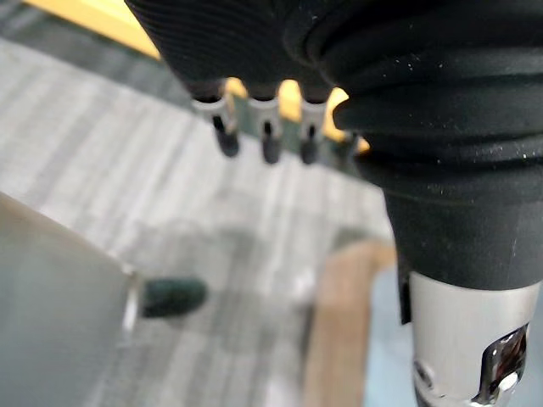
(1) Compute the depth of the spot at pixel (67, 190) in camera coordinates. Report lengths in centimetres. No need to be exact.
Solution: 44
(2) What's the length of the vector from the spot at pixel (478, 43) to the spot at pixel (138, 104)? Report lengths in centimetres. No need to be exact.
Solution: 62
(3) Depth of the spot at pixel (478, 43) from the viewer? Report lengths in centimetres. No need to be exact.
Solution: 4
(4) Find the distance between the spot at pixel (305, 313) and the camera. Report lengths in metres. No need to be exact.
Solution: 0.52
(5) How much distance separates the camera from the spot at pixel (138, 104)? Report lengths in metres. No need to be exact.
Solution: 0.53
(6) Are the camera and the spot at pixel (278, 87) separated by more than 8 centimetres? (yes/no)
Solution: yes
